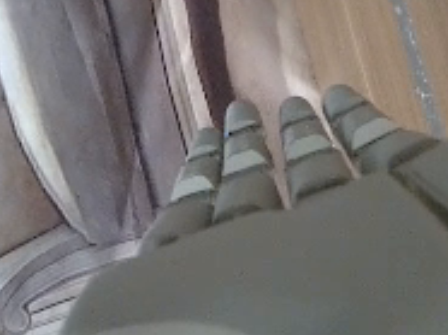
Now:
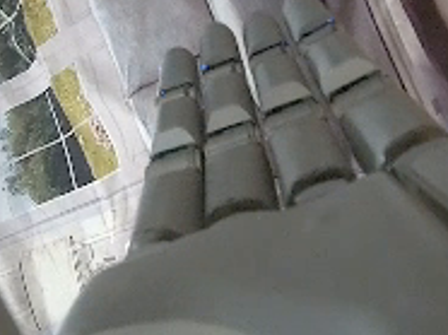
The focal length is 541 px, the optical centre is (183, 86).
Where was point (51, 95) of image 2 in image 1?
out of view
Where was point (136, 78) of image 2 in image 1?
out of view
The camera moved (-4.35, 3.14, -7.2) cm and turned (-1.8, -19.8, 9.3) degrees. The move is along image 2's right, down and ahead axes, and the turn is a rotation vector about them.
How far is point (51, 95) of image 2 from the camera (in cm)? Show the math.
Same point in image 1: out of view, so can't triangulate
Depth: about 80.8 cm
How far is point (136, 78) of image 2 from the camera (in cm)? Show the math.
Same point in image 1: out of view, so can't triangulate
Depth: about 67.8 cm
